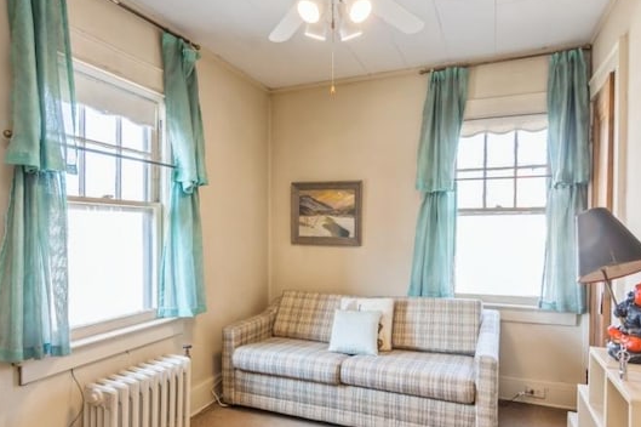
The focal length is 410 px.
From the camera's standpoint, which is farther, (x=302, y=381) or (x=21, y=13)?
(x=302, y=381)

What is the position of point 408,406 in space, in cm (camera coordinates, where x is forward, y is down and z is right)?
(265, 126, 58)

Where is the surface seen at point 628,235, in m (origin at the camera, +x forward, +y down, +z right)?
(1.68, 0.09, 1.25)

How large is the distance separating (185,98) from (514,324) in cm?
308

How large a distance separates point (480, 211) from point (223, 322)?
93.1 inches

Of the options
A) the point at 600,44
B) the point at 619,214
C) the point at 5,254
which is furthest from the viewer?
the point at 600,44

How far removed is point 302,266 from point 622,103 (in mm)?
2791

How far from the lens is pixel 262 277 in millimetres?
4065

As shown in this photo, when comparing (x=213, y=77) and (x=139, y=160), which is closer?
(x=139, y=160)

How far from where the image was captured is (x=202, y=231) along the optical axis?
3210 mm

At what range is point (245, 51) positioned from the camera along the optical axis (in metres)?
3.29

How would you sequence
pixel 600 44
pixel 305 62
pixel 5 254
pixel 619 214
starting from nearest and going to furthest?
1. pixel 5 254
2. pixel 619 214
3. pixel 600 44
4. pixel 305 62

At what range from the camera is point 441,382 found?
2.56 meters

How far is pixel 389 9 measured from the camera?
6.63 feet

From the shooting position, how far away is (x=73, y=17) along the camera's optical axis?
2271mm

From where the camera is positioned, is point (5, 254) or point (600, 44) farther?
point (600, 44)

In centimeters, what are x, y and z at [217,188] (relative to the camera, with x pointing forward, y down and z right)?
(342, -20, -85)

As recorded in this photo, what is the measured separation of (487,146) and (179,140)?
2479 millimetres

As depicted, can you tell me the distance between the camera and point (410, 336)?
3.23 m

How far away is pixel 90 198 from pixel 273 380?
177cm

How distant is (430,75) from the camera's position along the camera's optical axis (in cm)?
356

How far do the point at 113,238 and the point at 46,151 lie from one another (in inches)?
29.9

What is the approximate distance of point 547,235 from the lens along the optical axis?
3186mm
